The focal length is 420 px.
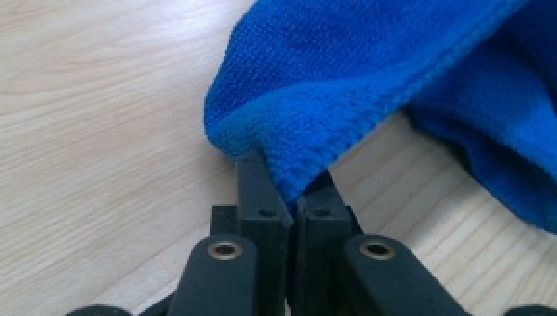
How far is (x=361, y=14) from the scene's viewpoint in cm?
12.3

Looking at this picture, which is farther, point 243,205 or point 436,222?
point 436,222

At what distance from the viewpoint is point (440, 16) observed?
11.4 cm

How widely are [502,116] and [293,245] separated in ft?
0.38

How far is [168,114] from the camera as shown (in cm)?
17.1

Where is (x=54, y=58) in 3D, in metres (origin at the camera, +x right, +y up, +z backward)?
(-0.102, 0.046, -0.180)

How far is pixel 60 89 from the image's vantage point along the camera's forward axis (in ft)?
0.56

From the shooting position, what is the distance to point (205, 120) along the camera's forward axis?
0.15 metres

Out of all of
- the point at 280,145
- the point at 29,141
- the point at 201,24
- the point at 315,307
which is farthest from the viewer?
the point at 201,24

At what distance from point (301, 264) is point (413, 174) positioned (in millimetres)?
103

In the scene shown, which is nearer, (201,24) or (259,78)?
(259,78)

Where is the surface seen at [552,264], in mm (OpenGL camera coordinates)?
(94, -37, -156)

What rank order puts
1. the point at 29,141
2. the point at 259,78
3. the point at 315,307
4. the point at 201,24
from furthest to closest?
the point at 201,24 → the point at 29,141 → the point at 259,78 → the point at 315,307

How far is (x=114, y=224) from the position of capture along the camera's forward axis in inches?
5.46

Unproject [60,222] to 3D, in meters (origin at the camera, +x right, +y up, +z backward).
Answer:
(-0.075, -0.022, -0.136)

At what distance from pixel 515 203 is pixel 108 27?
7.57 inches

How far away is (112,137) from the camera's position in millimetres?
160

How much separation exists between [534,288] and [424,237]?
0.04 metres

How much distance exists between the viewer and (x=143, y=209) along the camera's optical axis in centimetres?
14.4

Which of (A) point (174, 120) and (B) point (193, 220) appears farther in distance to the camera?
(A) point (174, 120)

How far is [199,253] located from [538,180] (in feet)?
0.48

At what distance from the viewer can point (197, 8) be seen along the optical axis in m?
0.21

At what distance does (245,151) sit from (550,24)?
12.9 cm
